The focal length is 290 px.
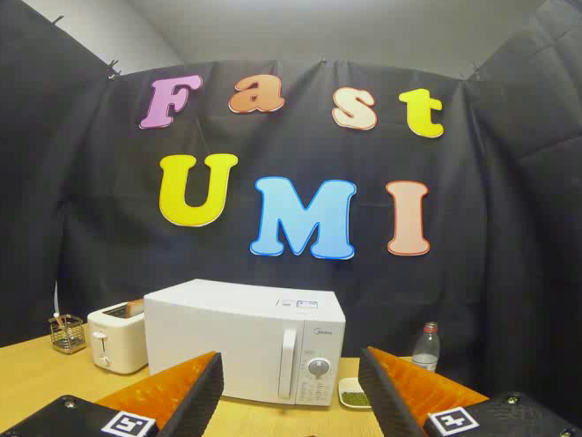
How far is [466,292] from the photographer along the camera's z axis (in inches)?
33.98

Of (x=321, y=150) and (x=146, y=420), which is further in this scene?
(x=321, y=150)

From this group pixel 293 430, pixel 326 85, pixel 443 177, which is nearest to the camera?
pixel 293 430

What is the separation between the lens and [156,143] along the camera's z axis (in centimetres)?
109.0

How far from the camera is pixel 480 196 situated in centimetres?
92.4

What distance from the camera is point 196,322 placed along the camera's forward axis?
496 mm

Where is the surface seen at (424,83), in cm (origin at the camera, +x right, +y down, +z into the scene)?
(61.1, -73.2, 109.8)

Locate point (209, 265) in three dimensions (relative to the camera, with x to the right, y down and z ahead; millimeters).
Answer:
(-288, 186, 970)

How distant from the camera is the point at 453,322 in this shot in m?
0.850

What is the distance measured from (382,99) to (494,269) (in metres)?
0.876

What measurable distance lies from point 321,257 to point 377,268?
19.5cm

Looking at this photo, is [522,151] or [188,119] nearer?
[522,151]

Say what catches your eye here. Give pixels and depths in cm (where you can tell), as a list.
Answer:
- wooden table (1,388)
- tall handle (288,363): 46.2 cm
- microwave (245,341): 48.3 cm

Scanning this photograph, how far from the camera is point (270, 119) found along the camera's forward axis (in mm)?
1086

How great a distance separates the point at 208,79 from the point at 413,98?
91.7 centimetres

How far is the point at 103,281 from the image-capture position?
0.957m

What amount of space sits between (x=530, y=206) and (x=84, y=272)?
1.695 meters

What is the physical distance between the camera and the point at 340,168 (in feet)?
3.350
